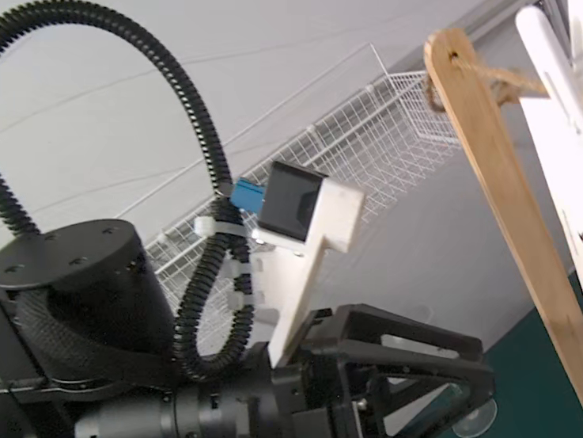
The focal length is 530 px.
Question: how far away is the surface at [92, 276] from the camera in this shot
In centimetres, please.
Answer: The distance between the lens and the surface at [92, 276] is 28.1 cm.

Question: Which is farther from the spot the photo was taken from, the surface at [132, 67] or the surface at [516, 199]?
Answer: In this photo, of the surface at [132, 67] and the surface at [516, 199], the more distant one is the surface at [132, 67].

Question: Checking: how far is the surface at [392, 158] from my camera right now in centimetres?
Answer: The surface at [392, 158] has a depth from the camera of 69.9 cm.

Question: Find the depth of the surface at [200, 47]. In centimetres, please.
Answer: From the lens, the surface at [200, 47] is about 67.3 cm away.

